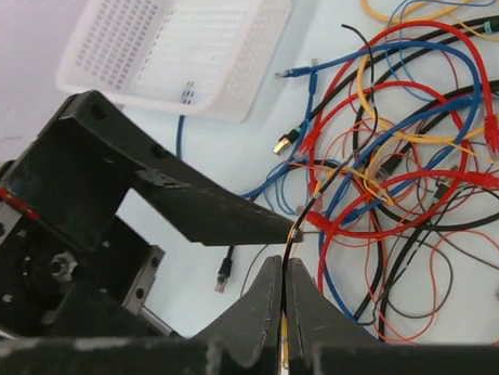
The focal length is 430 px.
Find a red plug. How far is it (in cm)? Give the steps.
Position in the image: (491, 125)
Edge pixels: (493, 115), (493, 158)
Apparent span = 158 - 115 = 43 px
True span ≈ 4.1 cm
Distance = focal length * true span / apparent span = 430 * 4.1 / 43 = 41.0 cm
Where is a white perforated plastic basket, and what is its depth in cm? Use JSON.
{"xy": [176, 35], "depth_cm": 69.8}
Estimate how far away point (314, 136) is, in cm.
50.3
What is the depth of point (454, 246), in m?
0.41
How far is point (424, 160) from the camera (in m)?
0.45
